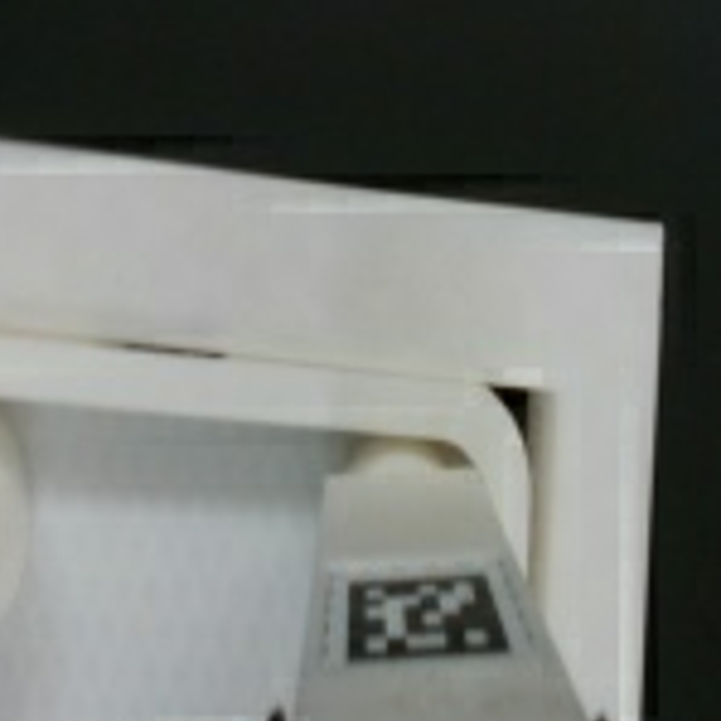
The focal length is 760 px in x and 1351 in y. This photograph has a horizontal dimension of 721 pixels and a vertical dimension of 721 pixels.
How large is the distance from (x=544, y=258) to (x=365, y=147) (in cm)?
4.7

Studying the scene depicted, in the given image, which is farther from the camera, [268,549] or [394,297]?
[268,549]

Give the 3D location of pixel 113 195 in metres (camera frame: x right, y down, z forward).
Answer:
(-0.048, -0.018, 0.153)

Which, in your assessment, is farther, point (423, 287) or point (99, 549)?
point (99, 549)

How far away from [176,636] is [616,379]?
0.342ft

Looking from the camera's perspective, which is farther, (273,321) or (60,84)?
(60,84)

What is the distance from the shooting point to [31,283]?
155 millimetres

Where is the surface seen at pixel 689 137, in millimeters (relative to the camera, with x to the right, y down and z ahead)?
(76, -29, 174)

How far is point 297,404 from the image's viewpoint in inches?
5.98

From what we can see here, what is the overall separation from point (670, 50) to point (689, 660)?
0.081 m

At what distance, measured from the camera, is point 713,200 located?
6.87 inches

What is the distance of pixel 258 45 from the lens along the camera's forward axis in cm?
17.6

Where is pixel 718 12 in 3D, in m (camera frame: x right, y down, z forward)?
(0.082, -0.045, 0.173)

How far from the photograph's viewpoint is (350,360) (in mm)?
153

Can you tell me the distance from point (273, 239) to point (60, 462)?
63 millimetres

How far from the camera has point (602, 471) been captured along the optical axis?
0.496 ft

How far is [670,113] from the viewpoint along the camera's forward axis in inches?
6.85

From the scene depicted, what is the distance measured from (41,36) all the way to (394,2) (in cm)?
8.0

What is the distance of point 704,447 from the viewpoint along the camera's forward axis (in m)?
0.177

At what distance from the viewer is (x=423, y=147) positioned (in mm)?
176

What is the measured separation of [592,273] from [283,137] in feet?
0.235
